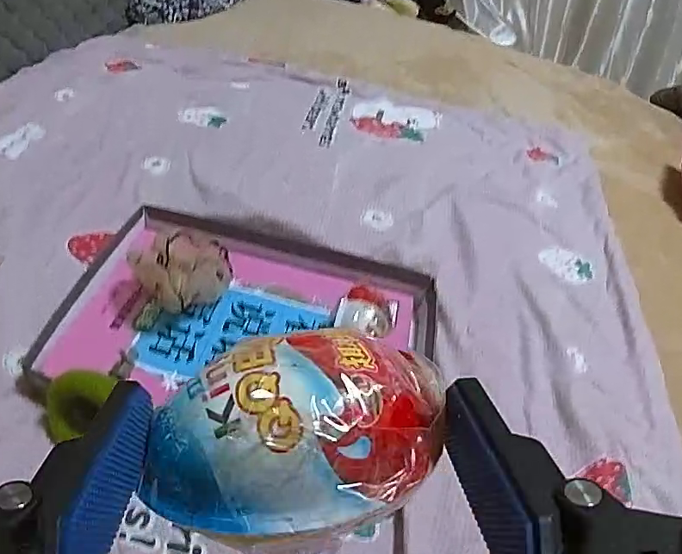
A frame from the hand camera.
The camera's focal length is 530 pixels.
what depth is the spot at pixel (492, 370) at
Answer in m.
0.464 m.

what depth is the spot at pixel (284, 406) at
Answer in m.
0.098 m.

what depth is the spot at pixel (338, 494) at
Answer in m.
0.093 m.

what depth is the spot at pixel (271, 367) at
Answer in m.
0.103 m.

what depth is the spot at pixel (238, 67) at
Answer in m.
0.877 m.

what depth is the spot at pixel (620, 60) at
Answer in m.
2.283 m.

